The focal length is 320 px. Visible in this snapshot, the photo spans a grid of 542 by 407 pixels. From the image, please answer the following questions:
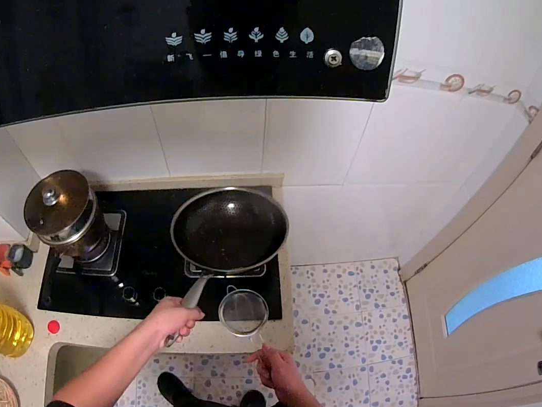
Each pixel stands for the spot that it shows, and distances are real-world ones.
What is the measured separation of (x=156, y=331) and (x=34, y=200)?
0.538 m

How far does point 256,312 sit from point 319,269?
1.250 m

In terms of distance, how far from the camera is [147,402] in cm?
126.7

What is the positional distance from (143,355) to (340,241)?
1.381m

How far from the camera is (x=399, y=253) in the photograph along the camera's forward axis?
180.9cm

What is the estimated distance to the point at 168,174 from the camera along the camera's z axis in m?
0.986

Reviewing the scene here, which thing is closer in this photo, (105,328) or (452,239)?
(105,328)

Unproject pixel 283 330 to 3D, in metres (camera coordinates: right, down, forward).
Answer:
(0.041, 0.352, 0.829)

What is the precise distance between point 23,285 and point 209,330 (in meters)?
0.653

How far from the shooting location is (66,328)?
0.742 m

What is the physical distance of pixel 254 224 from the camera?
2.753ft

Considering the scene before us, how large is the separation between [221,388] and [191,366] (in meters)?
0.187

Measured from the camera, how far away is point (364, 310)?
5.449ft

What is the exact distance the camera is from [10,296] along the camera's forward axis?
2.458 feet

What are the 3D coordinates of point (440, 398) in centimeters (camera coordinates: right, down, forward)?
(95.2, 101.9, 127.3)

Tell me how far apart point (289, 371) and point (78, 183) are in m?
0.682

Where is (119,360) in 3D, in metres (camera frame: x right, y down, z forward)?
(-0.237, 0.259, 0.425)

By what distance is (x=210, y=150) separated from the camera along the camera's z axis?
0.929 meters

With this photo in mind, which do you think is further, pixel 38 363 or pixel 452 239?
pixel 452 239

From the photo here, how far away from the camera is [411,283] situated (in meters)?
1.671
